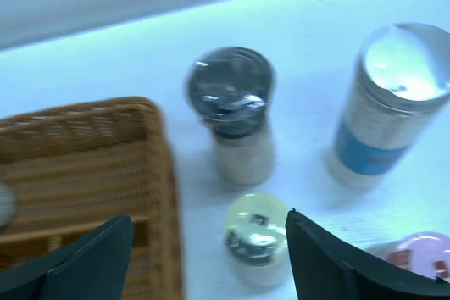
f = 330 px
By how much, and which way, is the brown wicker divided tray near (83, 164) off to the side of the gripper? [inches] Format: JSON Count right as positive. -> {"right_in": -5.7}
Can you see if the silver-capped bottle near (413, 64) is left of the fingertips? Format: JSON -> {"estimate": false}
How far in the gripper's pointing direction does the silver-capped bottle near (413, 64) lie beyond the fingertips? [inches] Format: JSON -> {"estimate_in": 3.5}
